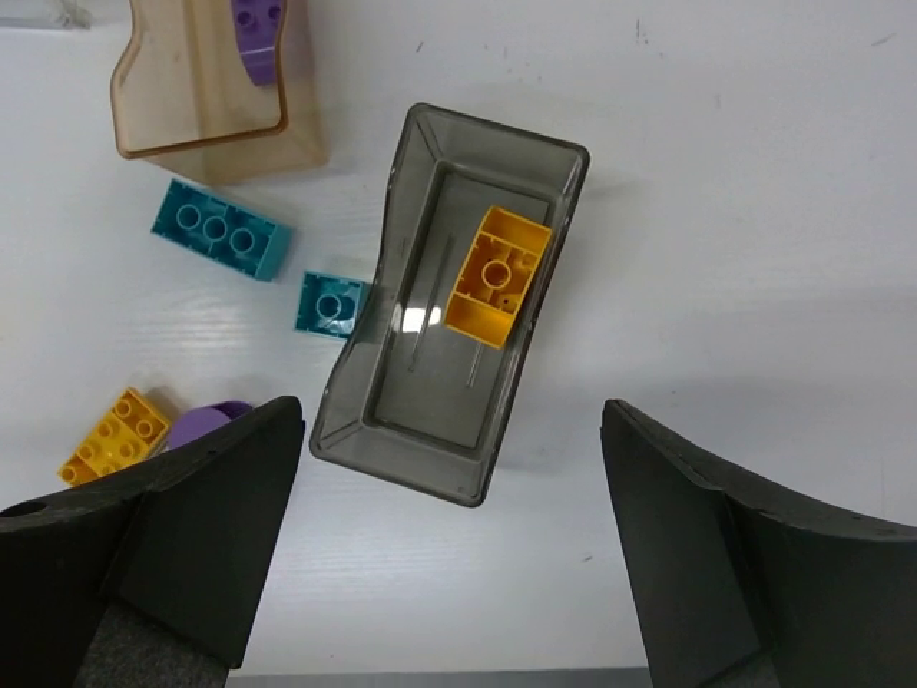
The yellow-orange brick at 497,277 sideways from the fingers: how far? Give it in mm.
17 mm to the right

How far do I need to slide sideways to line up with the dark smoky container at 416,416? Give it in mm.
24 mm to the left

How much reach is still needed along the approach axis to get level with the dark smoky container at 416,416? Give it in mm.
83 mm

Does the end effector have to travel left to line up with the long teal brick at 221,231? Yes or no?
yes

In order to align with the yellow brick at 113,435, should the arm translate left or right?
left

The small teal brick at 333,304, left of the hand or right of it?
left

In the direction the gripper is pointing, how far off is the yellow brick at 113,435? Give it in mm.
70 mm

